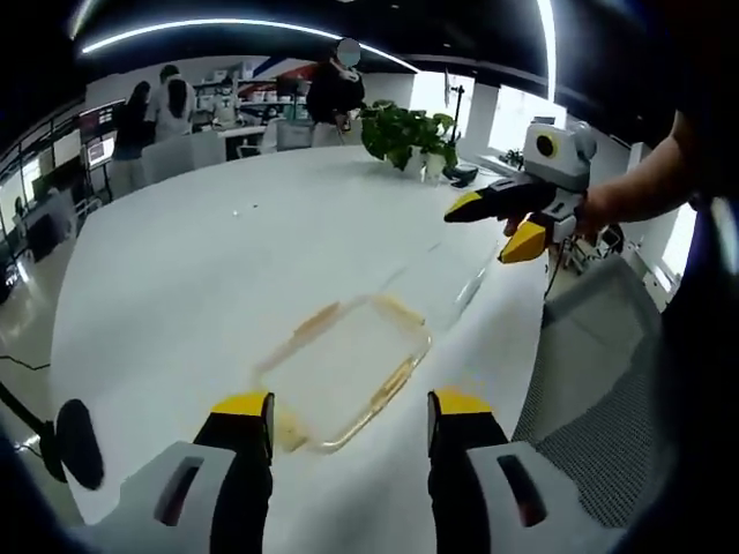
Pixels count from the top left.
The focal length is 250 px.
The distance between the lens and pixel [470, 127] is 4.53 m.
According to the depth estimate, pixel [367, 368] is 0.23 m from the camera.
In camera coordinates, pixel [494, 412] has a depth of 0.19 m.
